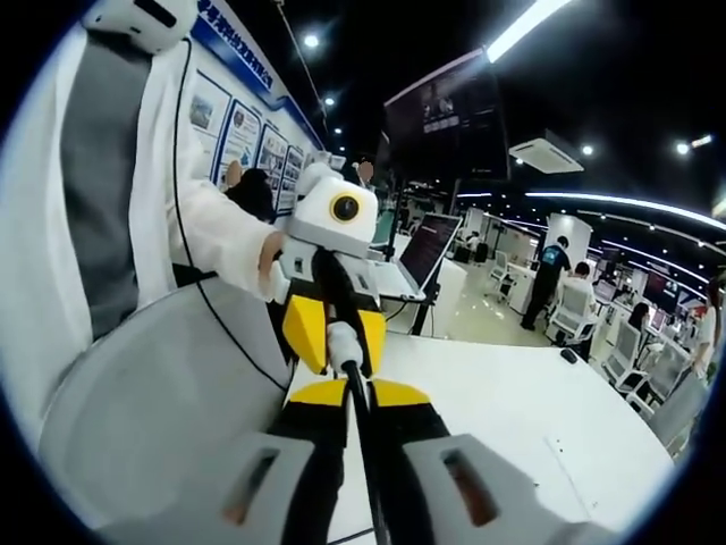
For my depth test, please say which of pixel (x=538, y=346) and pixel (x=172, y=305) is the farther object. Tell me briefly.
Answer: The more distant is pixel (x=538, y=346).
Pixel (x=244, y=165) or pixel (x=168, y=246): which one is nearer the camera? Tell me briefly.
Answer: Pixel (x=168, y=246), it seems.
Depth estimate for pixel (x=264, y=281), please. Tell me briefly.
Answer: About 0.274 m from the camera.
Give me the depth of pixel (x=297, y=341). Tell me briefly.
Answer: I'd say 0.144 m.
Could you estimate how far pixel (x=295, y=105) is from the camera? Tell me briefly.
Answer: Somewhere near 2.795 m.
how far pixel (x=244, y=165) from pixel (x=295, y=105)
Tell me briefly.
Answer: 1.473 m
